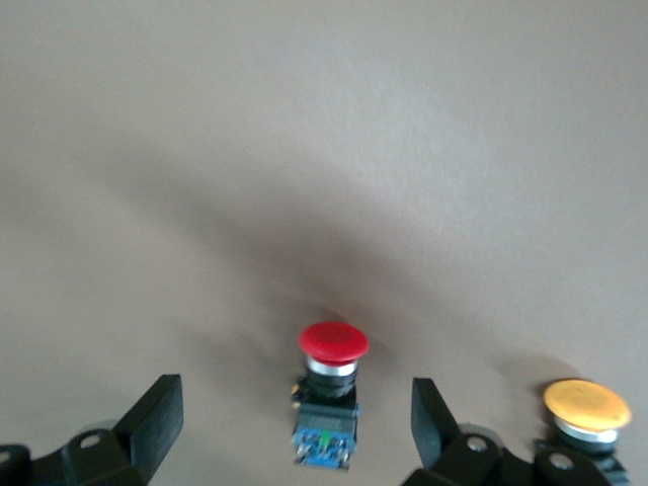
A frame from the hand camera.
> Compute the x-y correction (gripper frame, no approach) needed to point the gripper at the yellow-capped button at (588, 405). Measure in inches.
6.1 inches right and 1.4 inches down
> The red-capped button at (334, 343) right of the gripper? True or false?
true
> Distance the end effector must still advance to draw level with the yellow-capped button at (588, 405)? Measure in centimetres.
4.4 centimetres
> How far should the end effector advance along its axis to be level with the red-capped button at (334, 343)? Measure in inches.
2.1 inches
